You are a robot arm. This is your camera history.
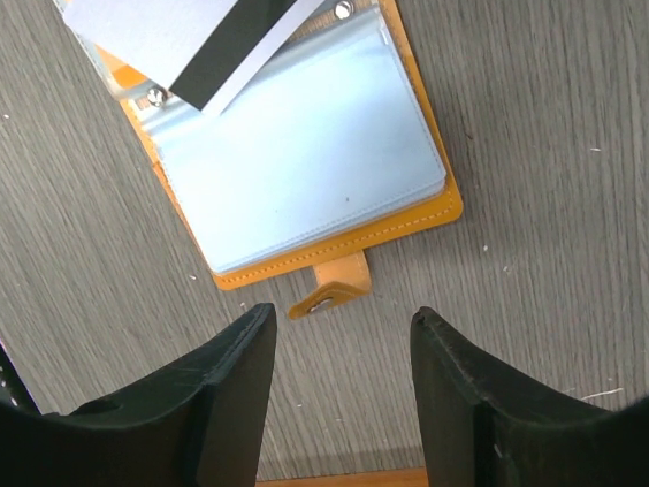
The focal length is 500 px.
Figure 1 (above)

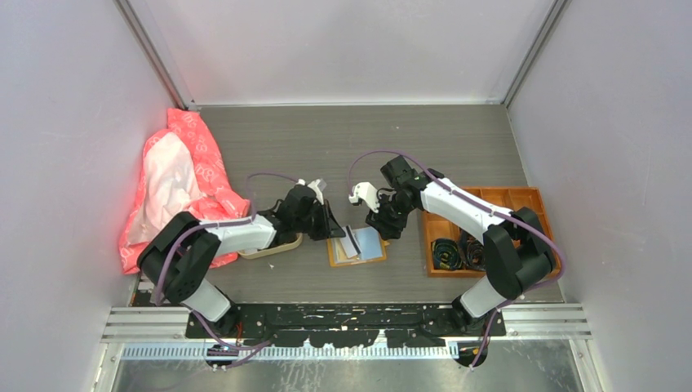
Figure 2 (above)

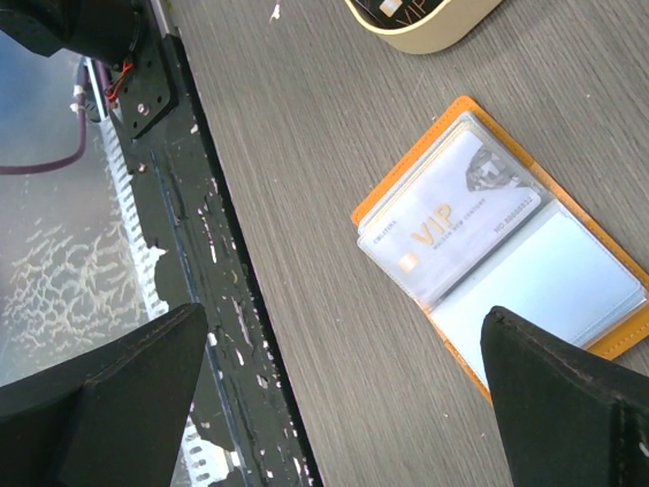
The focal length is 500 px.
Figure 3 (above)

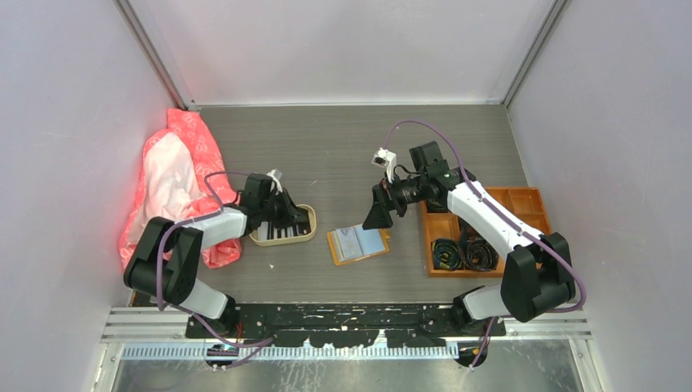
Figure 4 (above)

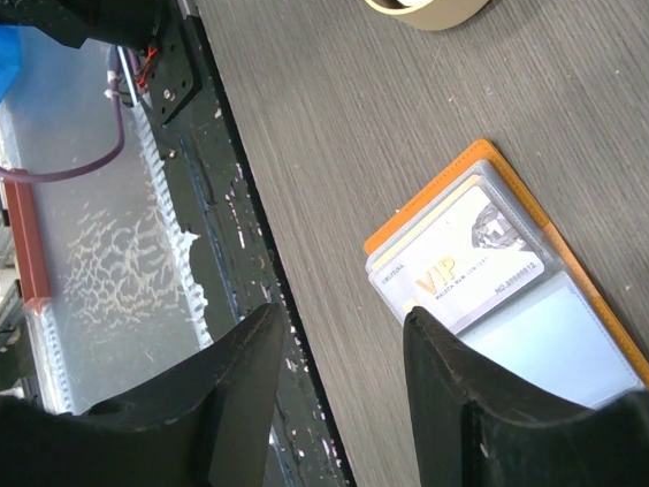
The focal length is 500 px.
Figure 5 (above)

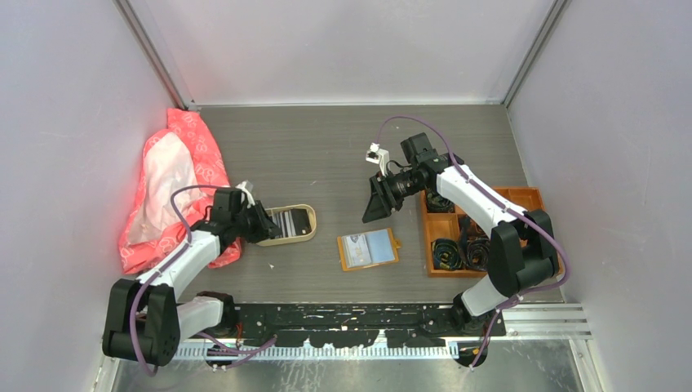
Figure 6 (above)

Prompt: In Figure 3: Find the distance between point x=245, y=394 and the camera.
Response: That's 38.2 cm.

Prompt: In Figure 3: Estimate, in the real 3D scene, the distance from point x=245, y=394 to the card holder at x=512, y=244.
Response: It comes to 23.3 cm.

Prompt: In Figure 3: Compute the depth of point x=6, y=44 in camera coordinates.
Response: It's about 67.8 cm away.

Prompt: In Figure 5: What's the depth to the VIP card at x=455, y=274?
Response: 26.0 cm from the camera.

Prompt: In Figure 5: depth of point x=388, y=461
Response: Around 32.0 cm.

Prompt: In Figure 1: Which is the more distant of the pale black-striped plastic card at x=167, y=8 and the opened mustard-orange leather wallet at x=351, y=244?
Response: The farther one is the opened mustard-orange leather wallet.

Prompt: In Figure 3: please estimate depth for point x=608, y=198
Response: Roughly 23.9 cm.

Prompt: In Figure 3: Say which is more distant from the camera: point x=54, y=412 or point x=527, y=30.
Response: It's point x=527, y=30.

